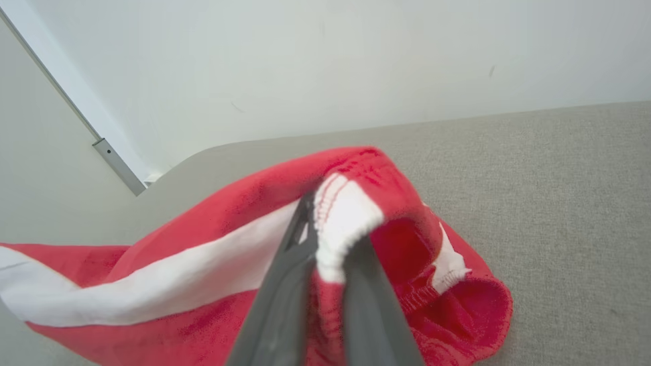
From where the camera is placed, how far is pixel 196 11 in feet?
2.090

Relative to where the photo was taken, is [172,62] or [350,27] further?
[172,62]

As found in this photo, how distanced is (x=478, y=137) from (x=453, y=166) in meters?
0.059

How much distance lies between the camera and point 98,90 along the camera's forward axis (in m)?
0.984

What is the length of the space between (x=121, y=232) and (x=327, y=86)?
0.405m

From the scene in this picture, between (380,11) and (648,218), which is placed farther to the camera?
(380,11)

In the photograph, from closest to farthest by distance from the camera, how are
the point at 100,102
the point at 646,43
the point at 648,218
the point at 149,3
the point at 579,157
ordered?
the point at 648,218, the point at 579,157, the point at 646,43, the point at 149,3, the point at 100,102

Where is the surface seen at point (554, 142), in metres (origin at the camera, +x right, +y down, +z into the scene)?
(0.204, -0.036, 0.282)

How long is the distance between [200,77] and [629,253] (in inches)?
30.69

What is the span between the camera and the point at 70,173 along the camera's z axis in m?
0.993

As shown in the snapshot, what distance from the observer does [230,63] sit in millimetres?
679

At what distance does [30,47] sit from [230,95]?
65.9cm

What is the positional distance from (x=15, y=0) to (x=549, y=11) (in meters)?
1.246

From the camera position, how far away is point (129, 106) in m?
0.954

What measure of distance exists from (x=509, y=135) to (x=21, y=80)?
117.8 cm

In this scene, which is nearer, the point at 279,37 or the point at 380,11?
the point at 380,11

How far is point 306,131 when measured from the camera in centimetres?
69.8

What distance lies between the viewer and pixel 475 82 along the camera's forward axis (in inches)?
18.95

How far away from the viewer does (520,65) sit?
43.9 centimetres

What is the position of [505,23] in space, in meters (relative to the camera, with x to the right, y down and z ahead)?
(0.240, -0.213, 0.416)

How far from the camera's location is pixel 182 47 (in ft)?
2.342

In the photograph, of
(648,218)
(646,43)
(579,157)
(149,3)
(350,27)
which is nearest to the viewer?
(648,218)

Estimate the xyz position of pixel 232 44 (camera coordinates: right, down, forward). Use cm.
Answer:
(-18.6, -27.6, 64.8)
